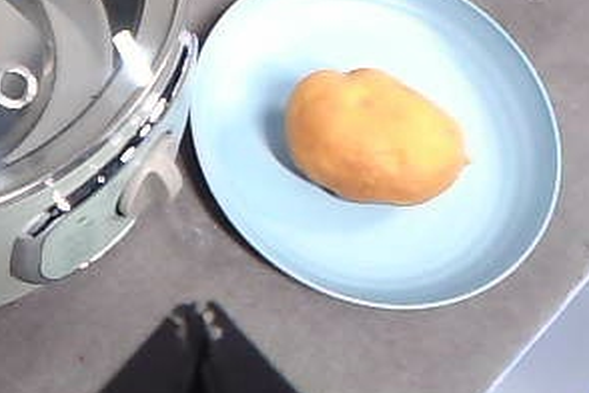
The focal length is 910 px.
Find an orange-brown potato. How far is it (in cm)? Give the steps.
Location: (367, 137)
Edges: (292, 92), (449, 186)
Apparent span = sqrt((449 - 292)^2 + (186 - 92)^2) = 183 px
Physical span ≈ 9.0 cm
Distance from the camera = focal length * physical span / apparent span = 910 * 9.0 / 183 = 44.8 cm
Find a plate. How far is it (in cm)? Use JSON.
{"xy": [345, 17], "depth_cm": 52.0}
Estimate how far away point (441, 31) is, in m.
0.521
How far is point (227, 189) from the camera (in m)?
0.462
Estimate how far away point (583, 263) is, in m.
0.484
